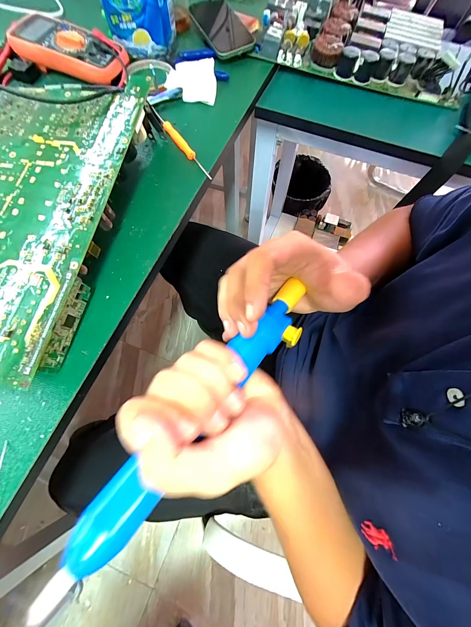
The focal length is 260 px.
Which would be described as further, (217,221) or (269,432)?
(217,221)

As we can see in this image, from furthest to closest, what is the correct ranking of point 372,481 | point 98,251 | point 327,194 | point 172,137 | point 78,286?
point 327,194 → point 172,137 → point 98,251 → point 78,286 → point 372,481

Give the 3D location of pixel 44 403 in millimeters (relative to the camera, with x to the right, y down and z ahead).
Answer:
(-176, 82, 247)

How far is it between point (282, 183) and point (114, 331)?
0.95 metres

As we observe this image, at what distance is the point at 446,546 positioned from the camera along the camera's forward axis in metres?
0.15

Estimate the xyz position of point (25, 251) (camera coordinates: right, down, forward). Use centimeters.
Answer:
(-20.5, -6.2, 25.4)

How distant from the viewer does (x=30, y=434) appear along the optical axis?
23.8 centimetres

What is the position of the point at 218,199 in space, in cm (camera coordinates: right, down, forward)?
(-7.7, -52.5, 115.8)

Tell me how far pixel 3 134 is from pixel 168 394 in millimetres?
387

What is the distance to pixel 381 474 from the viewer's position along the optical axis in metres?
0.20

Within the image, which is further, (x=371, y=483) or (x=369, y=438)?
(x=369, y=438)

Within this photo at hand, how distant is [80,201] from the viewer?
0.27 m

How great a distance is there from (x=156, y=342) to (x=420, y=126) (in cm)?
104.2

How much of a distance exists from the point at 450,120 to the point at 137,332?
42.65 inches

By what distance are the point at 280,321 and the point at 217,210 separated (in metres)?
1.10

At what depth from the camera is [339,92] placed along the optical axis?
0.42 m

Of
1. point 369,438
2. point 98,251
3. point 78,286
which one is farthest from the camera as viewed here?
point 98,251

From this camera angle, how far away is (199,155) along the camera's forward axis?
18.70 inches

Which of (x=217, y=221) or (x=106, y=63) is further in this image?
(x=217, y=221)

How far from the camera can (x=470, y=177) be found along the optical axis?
375 millimetres

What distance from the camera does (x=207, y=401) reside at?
0.15 metres

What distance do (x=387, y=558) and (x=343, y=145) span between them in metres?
0.51

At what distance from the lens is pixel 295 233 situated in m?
0.19
